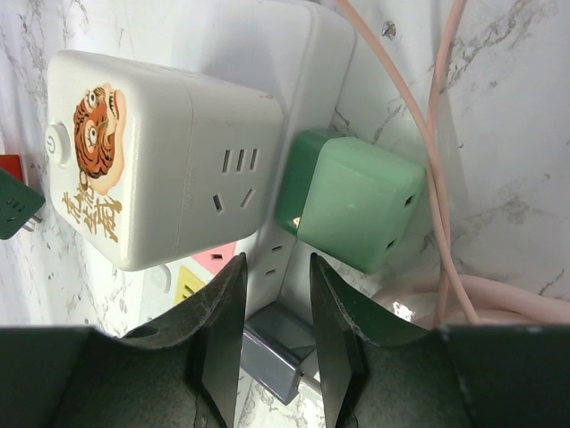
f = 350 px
> Depth estimate for the point at <261, 205>, please. Answer in centimetres. Tell me briefly.
About 13.6 cm.
> The mint green adapter at <352, 201> is how far from the camera, in centimetres? Answer in a sentence.
It's 11.8 cm away.
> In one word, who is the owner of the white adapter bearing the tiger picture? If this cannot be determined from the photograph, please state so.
Unknown
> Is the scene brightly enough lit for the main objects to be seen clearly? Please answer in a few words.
Yes, it is adequately lit
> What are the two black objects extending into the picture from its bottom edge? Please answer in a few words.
The gripper's fingers
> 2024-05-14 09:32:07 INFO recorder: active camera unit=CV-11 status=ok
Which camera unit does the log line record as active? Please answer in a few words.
CV-11
> Depth-wise, the white cube adapter at <159, 156> or the point at <159, 45>: which comes first? Tell me briefly.
The white cube adapter at <159, 156>, I think.
> am i right that the small grey-blue plug at <277, 351> is further from camera than the point at <178, 145>
Yes.
